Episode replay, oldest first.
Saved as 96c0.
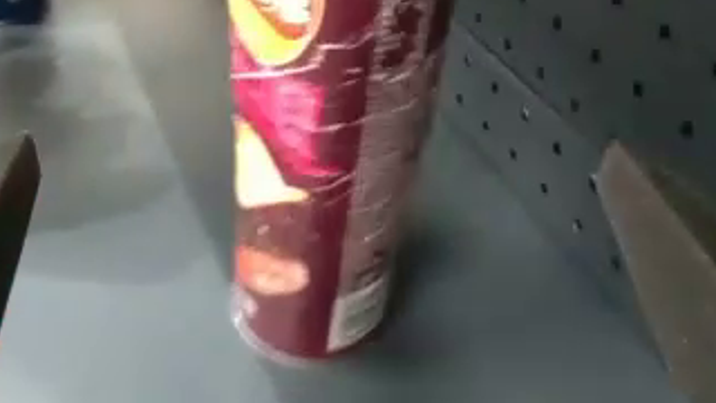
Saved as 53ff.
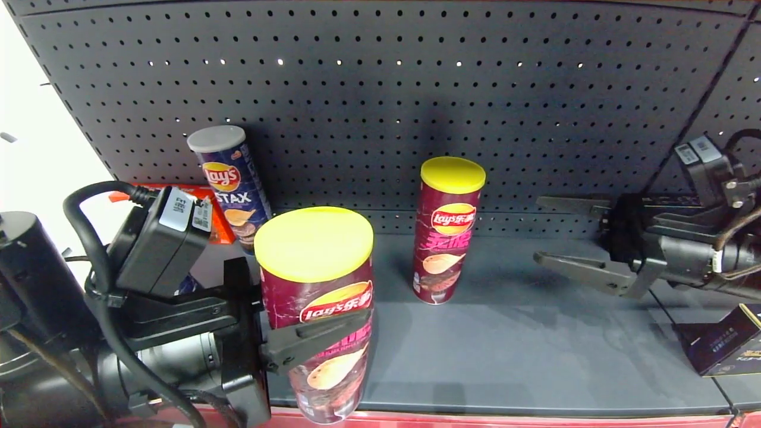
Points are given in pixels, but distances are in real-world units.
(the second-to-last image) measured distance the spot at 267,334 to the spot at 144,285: 0.068 m.
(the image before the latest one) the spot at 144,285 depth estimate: 0.325 m.
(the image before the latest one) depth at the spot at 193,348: 0.306 m.
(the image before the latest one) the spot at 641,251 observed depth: 0.117 m.
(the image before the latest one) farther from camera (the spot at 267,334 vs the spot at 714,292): The spot at 267,334.
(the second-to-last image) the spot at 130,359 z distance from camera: 0.299 m.
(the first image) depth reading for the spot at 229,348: 0.308 m.
